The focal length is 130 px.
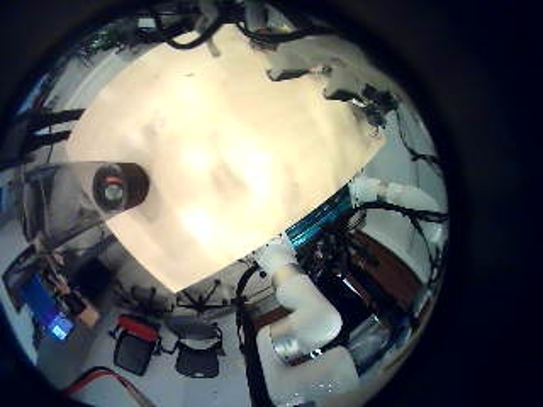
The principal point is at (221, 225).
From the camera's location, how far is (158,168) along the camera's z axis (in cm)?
27.9

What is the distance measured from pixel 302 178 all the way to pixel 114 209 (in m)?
0.439

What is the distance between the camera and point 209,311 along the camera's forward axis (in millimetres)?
1641

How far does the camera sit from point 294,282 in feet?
0.820

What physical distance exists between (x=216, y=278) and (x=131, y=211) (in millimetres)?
1337

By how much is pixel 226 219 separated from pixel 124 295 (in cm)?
227.5

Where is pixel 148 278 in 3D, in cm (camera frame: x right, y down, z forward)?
(-93.6, 68.9, 142.6)

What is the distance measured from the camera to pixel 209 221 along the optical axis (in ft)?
1.088

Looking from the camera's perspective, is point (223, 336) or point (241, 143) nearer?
point (241, 143)

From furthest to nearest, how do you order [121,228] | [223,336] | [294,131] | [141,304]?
[141,304], [223,336], [121,228], [294,131]

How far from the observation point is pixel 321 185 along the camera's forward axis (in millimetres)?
295

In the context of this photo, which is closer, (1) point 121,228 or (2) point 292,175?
(2) point 292,175

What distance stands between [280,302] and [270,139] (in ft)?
1.295

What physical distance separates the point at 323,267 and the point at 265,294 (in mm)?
1293

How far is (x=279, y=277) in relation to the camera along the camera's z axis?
0.290 meters

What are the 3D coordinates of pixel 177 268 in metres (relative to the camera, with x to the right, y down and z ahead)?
(-0.143, 0.141, 0.390)

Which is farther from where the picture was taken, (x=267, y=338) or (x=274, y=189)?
(x=274, y=189)

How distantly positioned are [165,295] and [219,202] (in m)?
1.780

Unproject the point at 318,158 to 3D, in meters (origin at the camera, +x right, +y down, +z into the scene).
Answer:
(0.267, -0.186, 0.268)

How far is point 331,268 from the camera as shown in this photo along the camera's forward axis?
1.814 ft

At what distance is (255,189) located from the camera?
30.2 cm

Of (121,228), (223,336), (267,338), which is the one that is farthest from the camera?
(223,336)

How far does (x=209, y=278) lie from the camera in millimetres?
1447
